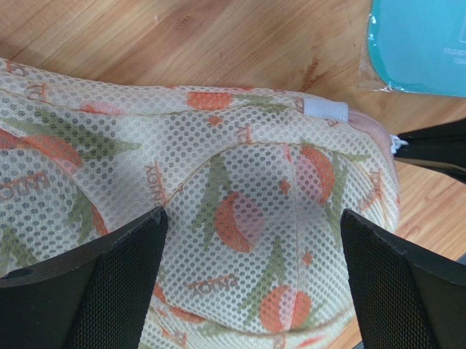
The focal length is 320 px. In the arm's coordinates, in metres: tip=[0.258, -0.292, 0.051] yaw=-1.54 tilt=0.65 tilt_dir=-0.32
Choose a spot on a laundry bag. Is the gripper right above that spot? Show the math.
Laundry bag: pixel (70, 153)
Spot straight below the gripper: (252, 216)
Gap right in the image ≈ -0.078 m
Gap up in the image ≈ 0.030 m
Image right, in the arm's axes = (cos(yaw), sin(yaw)) = (cos(-1.54), sin(-1.54)) = (0.031, -1.000)
Image up, in the arm's axes = (-sin(yaw), cos(yaw)) = (1.000, 0.031)
Move = gap right × image right + gap up × image up = -0.078 × (0.031, -1.000) + 0.030 × (1.000, 0.031) = (0.028, 0.079) m
Target = tip + move = (0.258, -0.292) + (0.028, 0.079) = (0.286, -0.213) m
Length of the move = √(0.028² + 0.079²) = 0.084 m
Lined up (within 0.02 m)? 0.084 ≥ 0.02, so no
